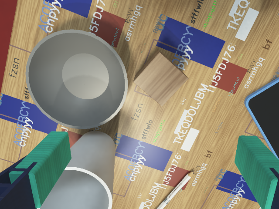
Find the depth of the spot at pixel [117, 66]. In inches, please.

9.3

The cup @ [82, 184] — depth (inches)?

10.2

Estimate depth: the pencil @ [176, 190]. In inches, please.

11.8

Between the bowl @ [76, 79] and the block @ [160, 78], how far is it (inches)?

4.1

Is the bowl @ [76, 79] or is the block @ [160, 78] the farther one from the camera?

bowl

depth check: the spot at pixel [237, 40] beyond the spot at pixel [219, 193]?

no

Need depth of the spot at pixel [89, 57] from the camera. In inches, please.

9.8

